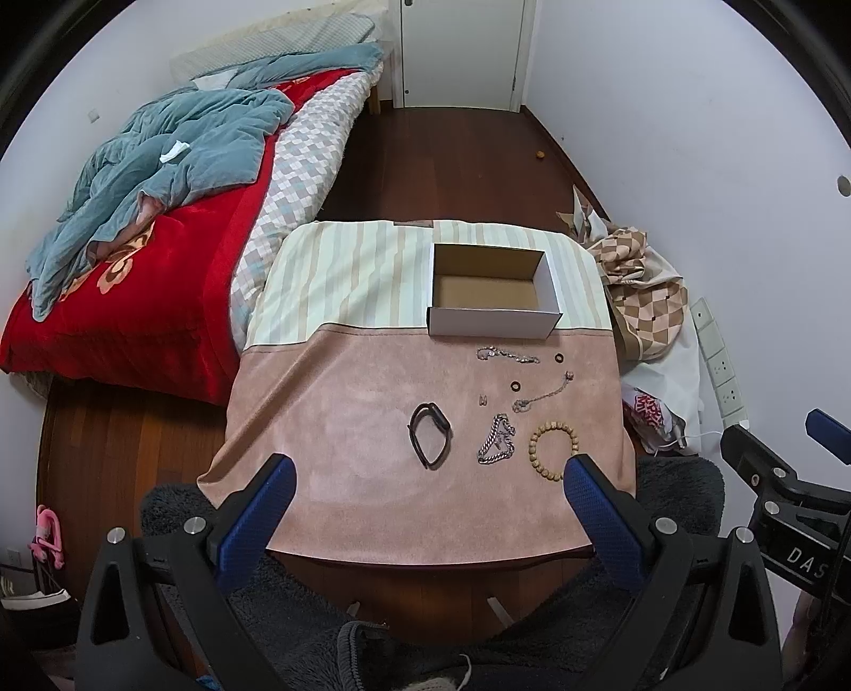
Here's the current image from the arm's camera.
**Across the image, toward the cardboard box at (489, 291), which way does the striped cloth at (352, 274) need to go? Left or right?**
right

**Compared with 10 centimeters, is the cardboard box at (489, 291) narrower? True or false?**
false

